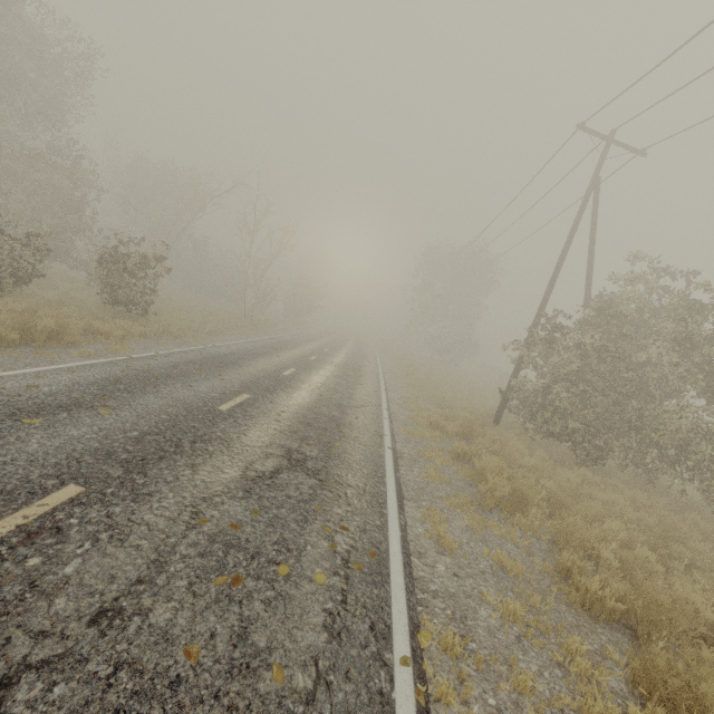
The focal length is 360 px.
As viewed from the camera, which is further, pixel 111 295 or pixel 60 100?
pixel 60 100

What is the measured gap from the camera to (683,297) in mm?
11727

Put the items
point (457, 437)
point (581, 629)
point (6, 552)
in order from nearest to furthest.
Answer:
point (6, 552) → point (581, 629) → point (457, 437)

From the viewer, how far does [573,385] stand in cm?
1226

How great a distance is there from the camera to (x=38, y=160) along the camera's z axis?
17.9m

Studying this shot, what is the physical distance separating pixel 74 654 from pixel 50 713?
34 centimetres

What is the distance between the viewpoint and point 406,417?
1232cm

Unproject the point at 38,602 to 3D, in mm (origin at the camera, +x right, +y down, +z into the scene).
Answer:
(-2291, 1770, 2568)

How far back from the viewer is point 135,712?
213cm

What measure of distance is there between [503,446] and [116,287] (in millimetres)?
15324

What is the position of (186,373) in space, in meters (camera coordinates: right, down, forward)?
(-4.45, 0.42, 9.33)

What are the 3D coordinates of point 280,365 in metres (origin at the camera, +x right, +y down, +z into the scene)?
(-2.94, 0.32, 13.73)

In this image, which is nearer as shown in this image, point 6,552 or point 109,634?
point 109,634

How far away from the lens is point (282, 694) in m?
2.48

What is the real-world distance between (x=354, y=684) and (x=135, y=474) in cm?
332

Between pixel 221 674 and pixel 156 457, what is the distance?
3094 mm

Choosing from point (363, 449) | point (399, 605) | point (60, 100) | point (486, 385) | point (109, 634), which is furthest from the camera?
point (486, 385)

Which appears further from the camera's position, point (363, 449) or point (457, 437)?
point (457, 437)

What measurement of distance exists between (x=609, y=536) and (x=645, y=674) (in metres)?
3.73

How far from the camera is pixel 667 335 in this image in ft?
37.0

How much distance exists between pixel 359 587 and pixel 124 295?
49.8 ft

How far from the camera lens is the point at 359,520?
16.2 feet

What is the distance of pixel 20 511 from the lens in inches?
131
